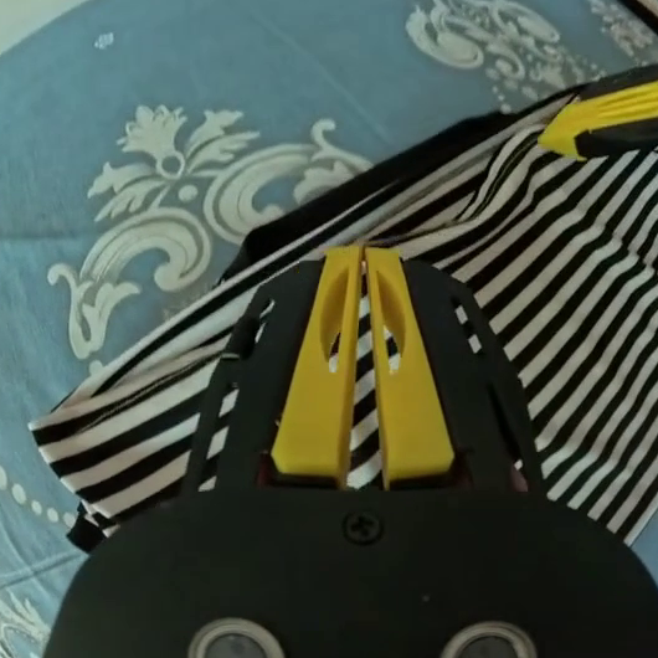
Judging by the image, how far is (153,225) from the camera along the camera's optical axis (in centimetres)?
22.2

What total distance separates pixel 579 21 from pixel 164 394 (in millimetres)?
705

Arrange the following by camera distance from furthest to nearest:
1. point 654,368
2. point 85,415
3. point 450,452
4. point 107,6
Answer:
point 107,6 → point 654,368 → point 85,415 → point 450,452

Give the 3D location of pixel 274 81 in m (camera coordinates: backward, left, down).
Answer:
(-0.247, 0.051, -0.208)

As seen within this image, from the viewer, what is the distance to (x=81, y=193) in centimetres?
22.2

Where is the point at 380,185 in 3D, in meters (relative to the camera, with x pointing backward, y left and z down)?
(-0.226, -0.035, -0.099)

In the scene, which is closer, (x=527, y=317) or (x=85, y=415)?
(x=85, y=415)

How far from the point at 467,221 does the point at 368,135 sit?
0.343 feet

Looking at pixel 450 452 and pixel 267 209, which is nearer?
pixel 450 452

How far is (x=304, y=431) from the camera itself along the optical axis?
7.3 cm

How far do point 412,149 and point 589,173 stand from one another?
0.559 feet

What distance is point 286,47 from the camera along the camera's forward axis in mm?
255

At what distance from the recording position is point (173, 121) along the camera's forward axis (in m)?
0.24

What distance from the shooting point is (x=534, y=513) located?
51 mm

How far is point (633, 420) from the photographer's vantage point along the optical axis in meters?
0.20

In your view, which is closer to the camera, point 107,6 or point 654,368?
point 654,368

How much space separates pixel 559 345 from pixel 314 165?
0.725 ft

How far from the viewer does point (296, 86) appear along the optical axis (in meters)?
0.25

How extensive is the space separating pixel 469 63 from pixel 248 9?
24.5cm

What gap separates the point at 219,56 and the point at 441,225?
25.5 centimetres

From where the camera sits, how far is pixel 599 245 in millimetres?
227

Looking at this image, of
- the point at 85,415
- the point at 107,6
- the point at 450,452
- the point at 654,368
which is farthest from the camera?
the point at 107,6

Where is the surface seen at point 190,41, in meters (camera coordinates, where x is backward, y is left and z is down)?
(-0.249, 0.145, -0.269)
